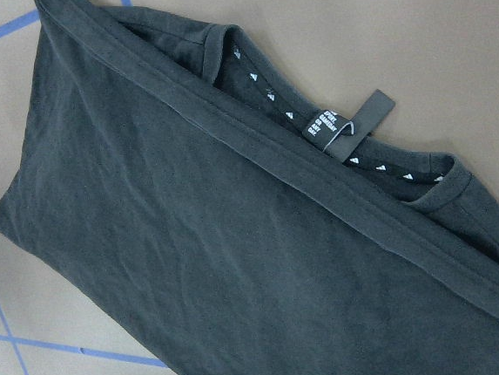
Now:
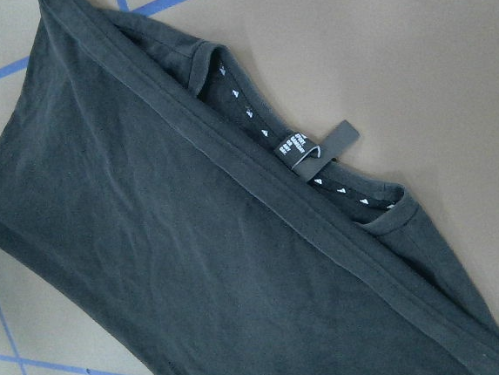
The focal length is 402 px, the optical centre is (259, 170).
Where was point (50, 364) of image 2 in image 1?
[43, 342]
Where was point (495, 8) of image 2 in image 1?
out of view
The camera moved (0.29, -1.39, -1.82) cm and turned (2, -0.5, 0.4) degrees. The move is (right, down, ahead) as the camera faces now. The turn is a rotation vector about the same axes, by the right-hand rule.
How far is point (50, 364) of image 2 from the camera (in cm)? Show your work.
In image 1: (43, 342)
Lens distortion: small
Corrected for the turn = (43, 342) rotated by (-2, 0.5, -0.4) degrees = (45, 360)
Shift in x = 45 - 50 = -5 px, too small to triangulate
Depth ≈ 56.7 cm
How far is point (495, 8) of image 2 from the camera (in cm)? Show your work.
In image 1: out of view, so can't triangulate
Depth ≈ 24.4 cm
